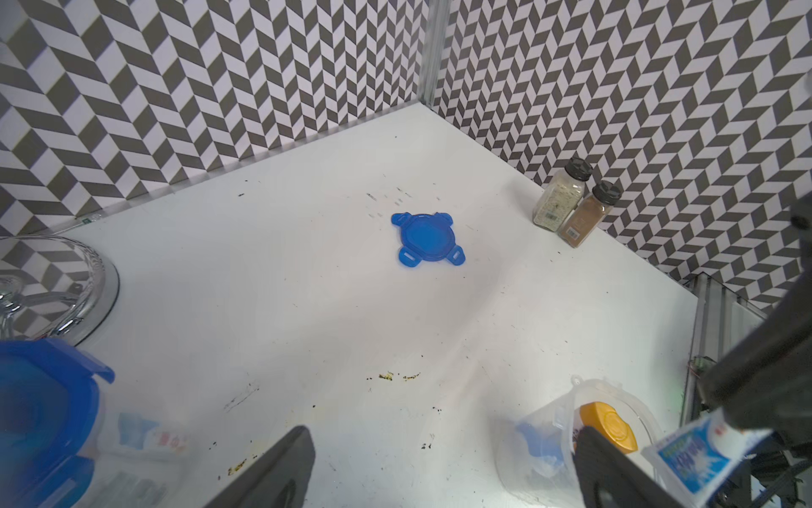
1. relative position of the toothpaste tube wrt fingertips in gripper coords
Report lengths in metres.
Right: 0.119 m, down: 0.036 m, forward: 0.016 m
